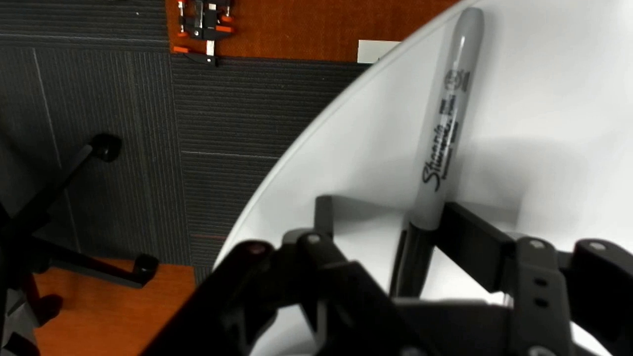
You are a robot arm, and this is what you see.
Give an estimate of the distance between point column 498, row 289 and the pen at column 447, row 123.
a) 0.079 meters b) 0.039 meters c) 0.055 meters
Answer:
a
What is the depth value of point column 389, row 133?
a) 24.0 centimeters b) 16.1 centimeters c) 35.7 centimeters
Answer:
b
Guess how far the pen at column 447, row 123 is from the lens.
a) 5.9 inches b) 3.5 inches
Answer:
a
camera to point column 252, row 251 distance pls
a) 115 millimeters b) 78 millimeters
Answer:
a
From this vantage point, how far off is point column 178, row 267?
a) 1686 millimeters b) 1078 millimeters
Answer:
b
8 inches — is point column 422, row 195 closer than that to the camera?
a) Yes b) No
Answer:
a
